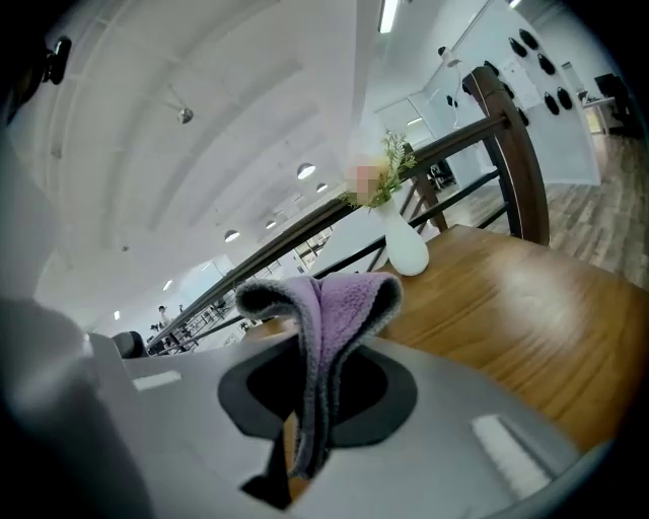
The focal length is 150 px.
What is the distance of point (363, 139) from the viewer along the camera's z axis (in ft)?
10.263

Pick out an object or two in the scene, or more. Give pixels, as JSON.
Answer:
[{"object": "purple cloth", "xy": [339, 299]}]

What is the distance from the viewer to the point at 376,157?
299mm

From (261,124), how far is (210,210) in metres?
3.875

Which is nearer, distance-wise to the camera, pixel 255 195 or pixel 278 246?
pixel 278 246

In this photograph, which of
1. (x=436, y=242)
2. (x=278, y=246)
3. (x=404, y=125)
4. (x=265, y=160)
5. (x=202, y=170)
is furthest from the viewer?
(x=265, y=160)

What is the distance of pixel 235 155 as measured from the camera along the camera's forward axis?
370.7 cm

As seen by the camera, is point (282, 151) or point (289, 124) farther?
point (282, 151)

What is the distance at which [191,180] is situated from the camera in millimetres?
3453

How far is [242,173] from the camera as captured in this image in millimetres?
4583

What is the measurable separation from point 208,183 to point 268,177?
2304mm

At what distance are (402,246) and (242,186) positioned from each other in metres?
6.344

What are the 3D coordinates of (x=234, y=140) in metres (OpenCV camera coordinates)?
(-2.341, -3.188, 3.192)

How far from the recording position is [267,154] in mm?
4382

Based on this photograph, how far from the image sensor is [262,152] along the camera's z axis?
418.6cm

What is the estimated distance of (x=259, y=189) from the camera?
582.8cm

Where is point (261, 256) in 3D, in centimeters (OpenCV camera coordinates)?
(-30.6, -1.0, 74.4)

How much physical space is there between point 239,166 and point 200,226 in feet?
10.615
